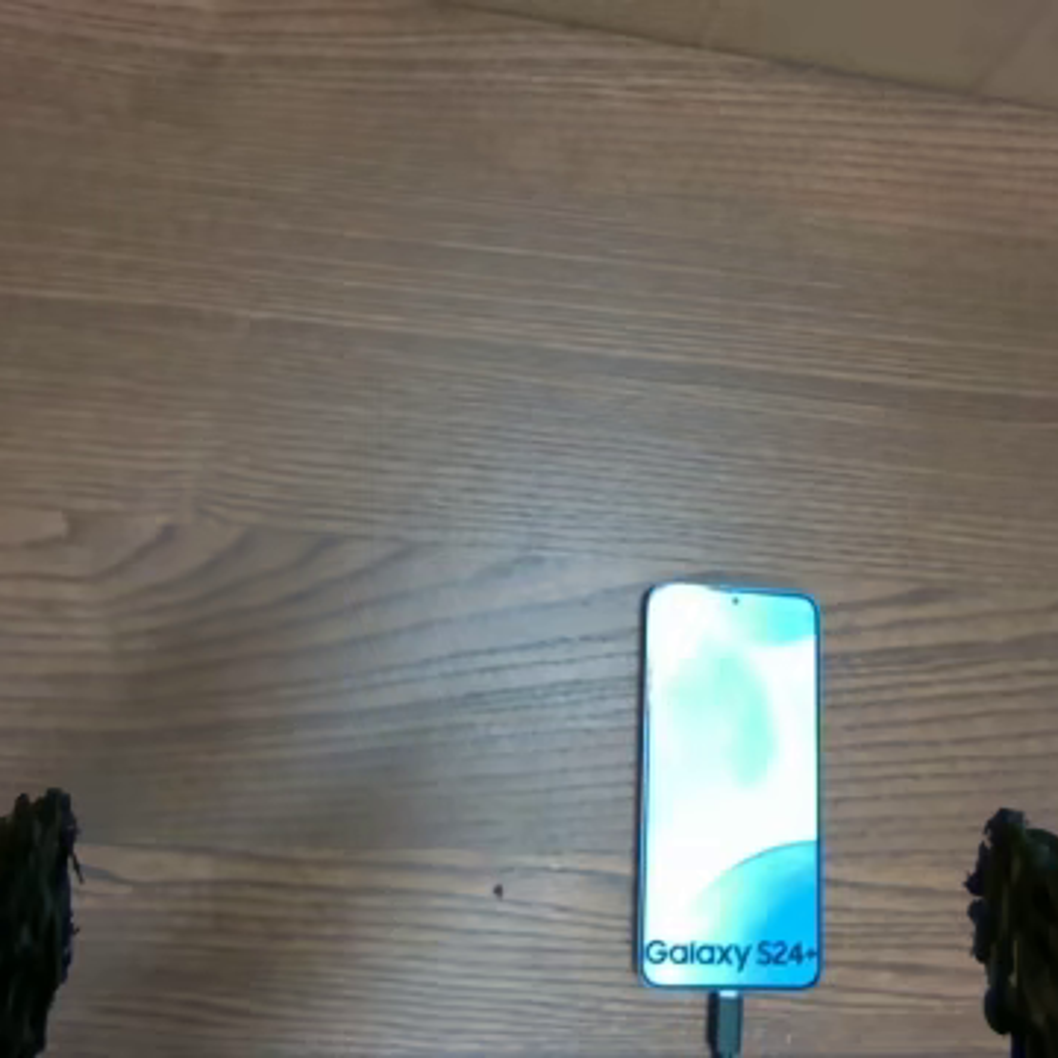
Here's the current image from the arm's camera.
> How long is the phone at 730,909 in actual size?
6.1 in
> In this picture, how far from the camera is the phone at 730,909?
14.7 in
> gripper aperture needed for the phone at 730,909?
2.9 in
